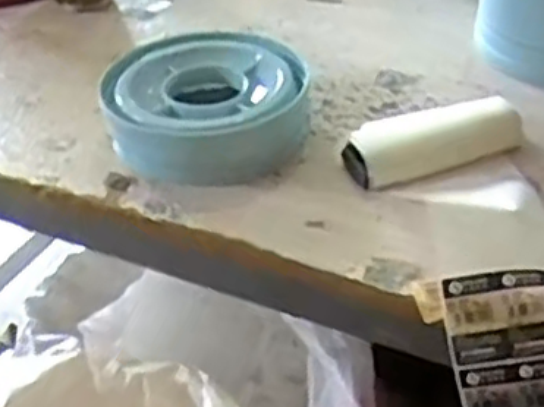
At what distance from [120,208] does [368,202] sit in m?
0.175

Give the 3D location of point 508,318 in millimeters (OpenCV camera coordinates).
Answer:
(141, 69, 526)

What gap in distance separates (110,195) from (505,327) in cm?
29.6

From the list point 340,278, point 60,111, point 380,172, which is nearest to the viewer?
point 340,278

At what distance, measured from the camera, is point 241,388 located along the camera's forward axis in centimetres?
110.9

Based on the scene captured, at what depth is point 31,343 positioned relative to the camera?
907mm

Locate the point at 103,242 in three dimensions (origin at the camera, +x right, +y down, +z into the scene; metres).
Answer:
(-0.121, 0.028, 0.664)

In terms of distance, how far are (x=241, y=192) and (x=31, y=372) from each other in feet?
0.613

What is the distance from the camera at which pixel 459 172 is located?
0.646 metres

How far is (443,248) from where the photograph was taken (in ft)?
1.916

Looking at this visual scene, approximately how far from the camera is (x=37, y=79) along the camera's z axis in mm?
802

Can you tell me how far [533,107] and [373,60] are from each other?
5.92 inches

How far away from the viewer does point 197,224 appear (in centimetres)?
62.1

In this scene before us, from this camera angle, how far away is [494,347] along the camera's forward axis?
528 millimetres

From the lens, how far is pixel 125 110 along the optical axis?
66.4 cm

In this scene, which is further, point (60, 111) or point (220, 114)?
point (60, 111)

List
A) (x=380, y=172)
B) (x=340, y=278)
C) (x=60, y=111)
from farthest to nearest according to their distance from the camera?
(x=60, y=111) > (x=380, y=172) > (x=340, y=278)

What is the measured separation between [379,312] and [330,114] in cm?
20.5

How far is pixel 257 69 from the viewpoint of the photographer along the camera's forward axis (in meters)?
0.708

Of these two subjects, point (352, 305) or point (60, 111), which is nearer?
point (352, 305)

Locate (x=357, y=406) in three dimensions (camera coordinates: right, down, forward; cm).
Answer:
(8.4, 19.9, 87.3)

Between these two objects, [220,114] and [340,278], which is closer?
[340,278]

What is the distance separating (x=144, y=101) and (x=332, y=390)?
0.402m
